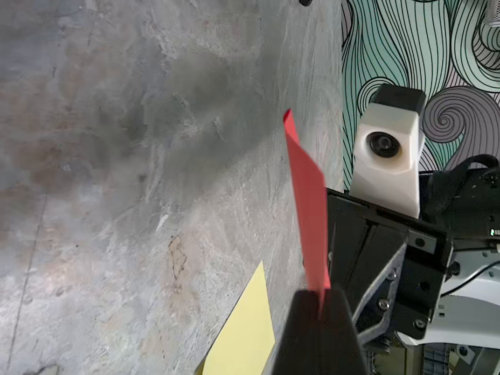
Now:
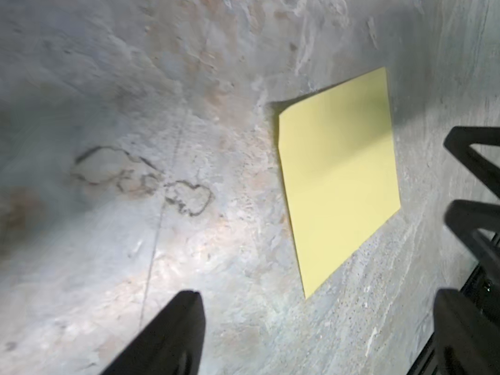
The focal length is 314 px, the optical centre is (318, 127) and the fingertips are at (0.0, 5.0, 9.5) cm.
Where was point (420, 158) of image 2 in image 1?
[267, 215]
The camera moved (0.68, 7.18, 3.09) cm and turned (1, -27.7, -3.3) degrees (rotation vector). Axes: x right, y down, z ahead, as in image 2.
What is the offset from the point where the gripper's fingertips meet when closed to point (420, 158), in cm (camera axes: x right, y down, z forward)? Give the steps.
Match in image 1: (267, 215)
Lens distortion: small, but non-square pixels can throw off triangulation
Depth by eye ≈ 31.1 cm
Right of the camera ≈ 10.2 cm
Down from the camera ≈ 2.9 cm
Offset = (right, down, depth) - fingertips = (10.2, 2.9, 31.1) - (0.0, 5.0, 9.5) = (10.2, -2.1, 21.6) cm
Between the fingers? no
